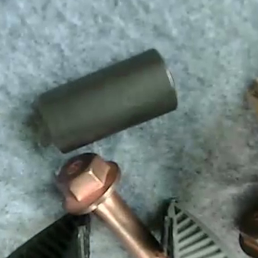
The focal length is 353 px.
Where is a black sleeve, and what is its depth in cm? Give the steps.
Pixel: (106, 100)
Opposite edges: (90, 74), (114, 133)
Size in pixels = √((114 − 90)² + (133 − 74)²) = 64 px
True size ≈ 1.7 cm
Distance = focal length × true size / size in pixels = 353 × 1.7 / 64 = 9.4 cm
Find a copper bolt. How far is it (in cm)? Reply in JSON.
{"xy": [110, 212], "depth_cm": 11.1}
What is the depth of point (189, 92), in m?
0.10
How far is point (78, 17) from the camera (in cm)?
9.6
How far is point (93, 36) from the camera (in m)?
0.10
